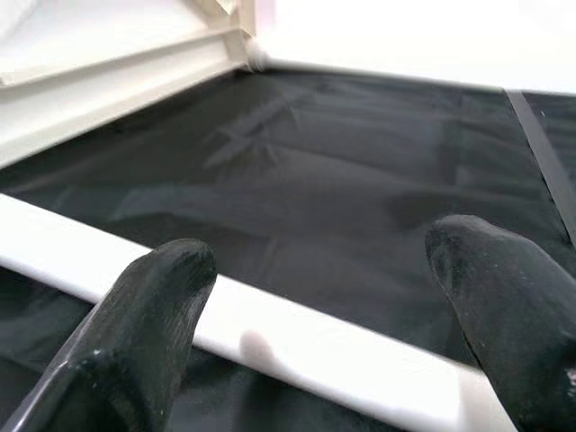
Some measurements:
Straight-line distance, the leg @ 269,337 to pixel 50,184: 21.1 cm.
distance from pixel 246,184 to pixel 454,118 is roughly 28.2 cm
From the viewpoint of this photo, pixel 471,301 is 7.8 cm away.
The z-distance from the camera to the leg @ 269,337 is 14.0 cm.
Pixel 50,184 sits 25.7 cm from the camera.
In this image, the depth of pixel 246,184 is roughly 27.3 cm.
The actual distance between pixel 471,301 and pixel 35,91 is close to 35.3 cm.
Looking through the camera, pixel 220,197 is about 25.3 cm away.
